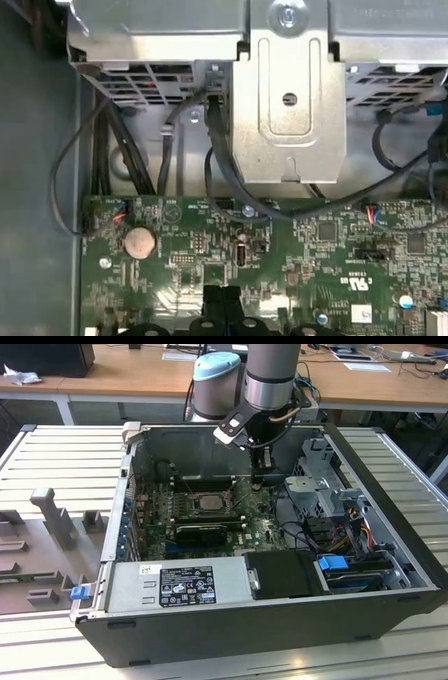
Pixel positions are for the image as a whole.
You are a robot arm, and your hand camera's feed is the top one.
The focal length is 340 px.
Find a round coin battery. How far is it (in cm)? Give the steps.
Location: (139, 243)
Edges: (127, 253), (152, 229)
Size in pixels = sqrt((152 - 127)^2 + (253 - 229)^2) = 35 px
Real size ≈ 2.2 cm
Distance = focal length * real size / size in pixels = 340 * 2.2 / 35 = 21.4 cm
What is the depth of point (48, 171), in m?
0.18
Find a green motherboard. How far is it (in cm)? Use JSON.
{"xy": [329, 257], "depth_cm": 22.1}
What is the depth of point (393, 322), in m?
0.22
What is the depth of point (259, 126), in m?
0.14
